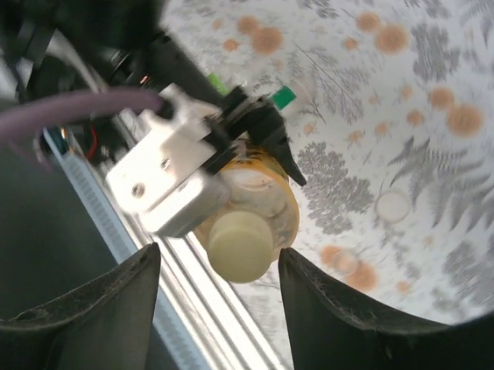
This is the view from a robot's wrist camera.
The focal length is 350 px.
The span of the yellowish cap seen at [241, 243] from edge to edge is 3.0cm.
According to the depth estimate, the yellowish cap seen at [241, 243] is 15.1cm from the camera.
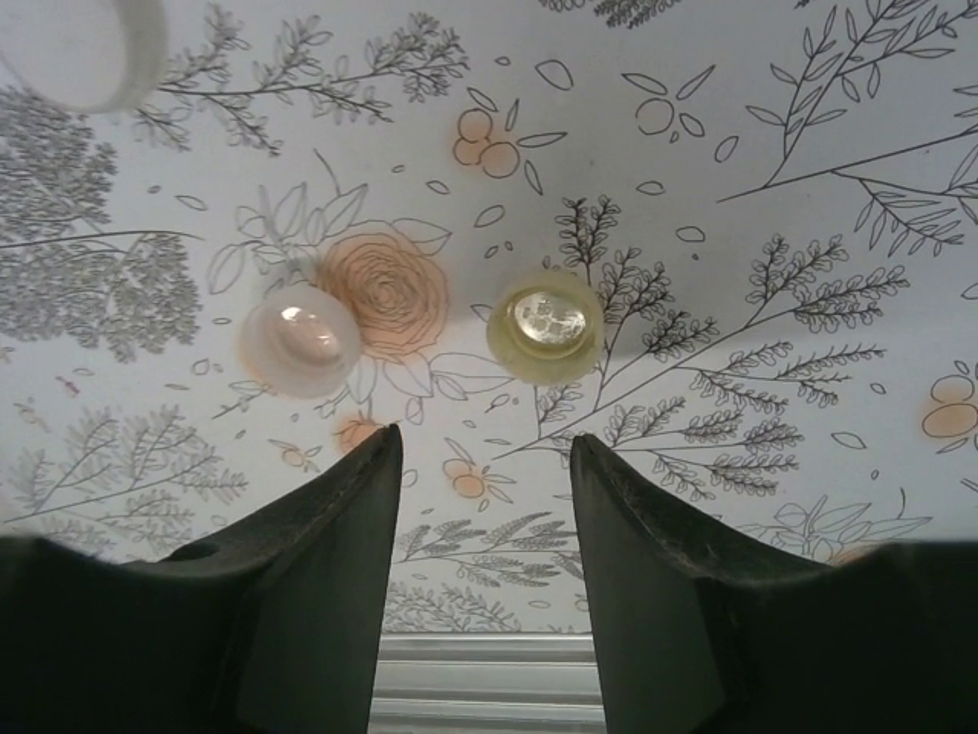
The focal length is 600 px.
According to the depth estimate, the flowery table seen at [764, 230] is 14.2cm from the camera.
